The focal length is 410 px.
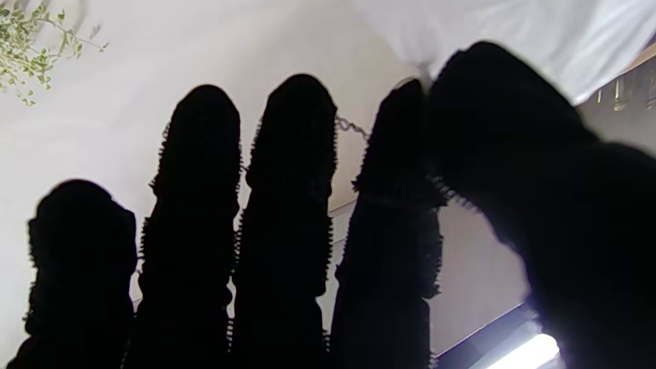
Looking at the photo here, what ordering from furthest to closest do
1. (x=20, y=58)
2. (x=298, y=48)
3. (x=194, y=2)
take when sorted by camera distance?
1. (x=298, y=48)
2. (x=194, y=2)
3. (x=20, y=58)

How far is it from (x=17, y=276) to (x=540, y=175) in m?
0.689

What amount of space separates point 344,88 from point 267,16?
0.548 ft

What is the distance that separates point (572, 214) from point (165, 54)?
1.847ft

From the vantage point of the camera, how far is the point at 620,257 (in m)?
0.057

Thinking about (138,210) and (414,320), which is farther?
(138,210)

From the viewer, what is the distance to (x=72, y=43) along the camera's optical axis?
467mm

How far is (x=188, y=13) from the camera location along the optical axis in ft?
1.715

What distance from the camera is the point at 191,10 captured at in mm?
523

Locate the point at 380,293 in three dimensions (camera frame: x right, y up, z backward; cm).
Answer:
(1.2, -2.6, -10.1)

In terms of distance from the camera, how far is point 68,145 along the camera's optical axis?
1.670ft

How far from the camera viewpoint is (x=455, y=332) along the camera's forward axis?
0.917 metres

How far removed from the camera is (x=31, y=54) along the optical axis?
44.7cm

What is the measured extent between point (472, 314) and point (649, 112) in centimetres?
58.2

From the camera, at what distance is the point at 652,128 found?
102.1 cm

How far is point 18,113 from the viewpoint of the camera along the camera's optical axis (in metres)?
0.463

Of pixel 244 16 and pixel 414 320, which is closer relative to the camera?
pixel 414 320

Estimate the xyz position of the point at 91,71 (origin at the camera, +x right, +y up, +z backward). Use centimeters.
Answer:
(-30.9, 14.8, -49.0)

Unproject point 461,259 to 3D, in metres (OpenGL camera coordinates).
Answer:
(0.252, -0.146, -0.845)

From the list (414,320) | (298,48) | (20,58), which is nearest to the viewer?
(414,320)

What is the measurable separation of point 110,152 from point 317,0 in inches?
14.61

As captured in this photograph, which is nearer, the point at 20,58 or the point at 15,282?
the point at 20,58

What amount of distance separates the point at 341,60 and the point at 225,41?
0.604 feet
